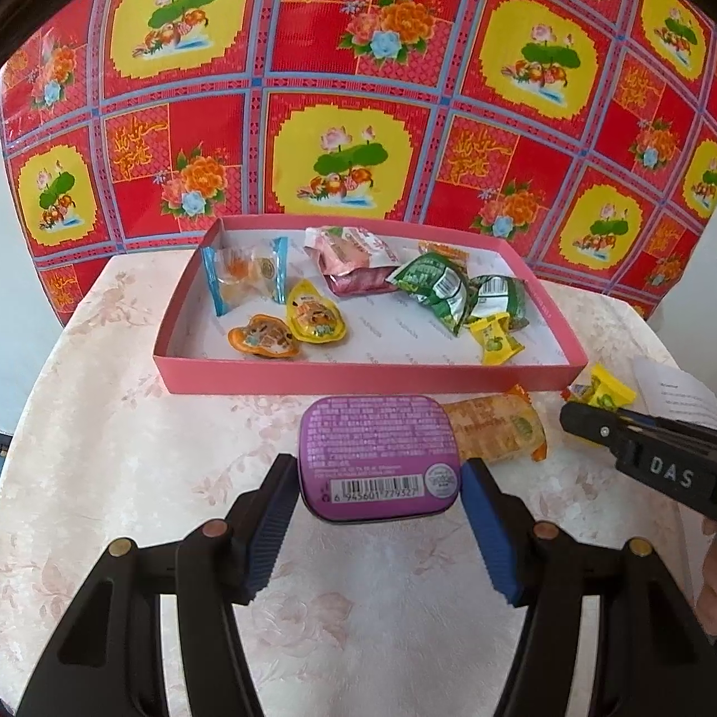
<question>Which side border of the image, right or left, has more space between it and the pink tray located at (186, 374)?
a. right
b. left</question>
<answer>a.</answer>
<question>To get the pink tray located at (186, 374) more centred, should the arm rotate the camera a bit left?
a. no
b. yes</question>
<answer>b.</answer>
